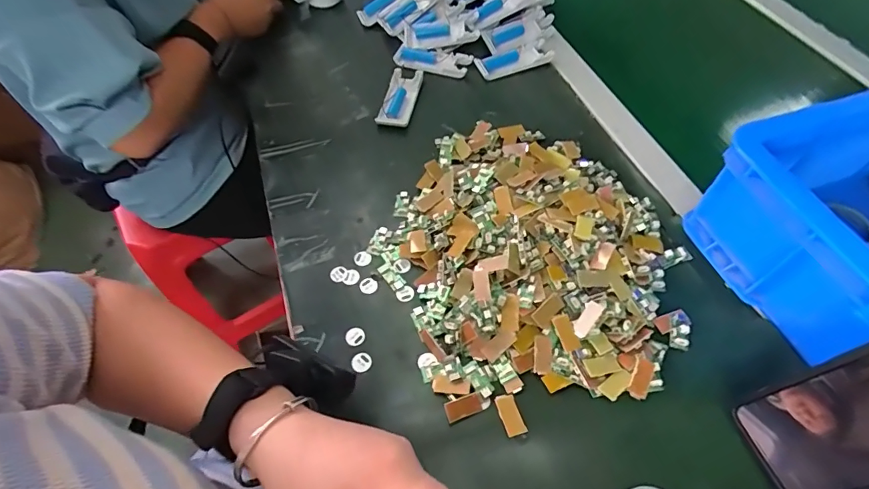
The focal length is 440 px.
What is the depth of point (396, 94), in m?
0.559
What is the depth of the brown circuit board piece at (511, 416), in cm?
35.0
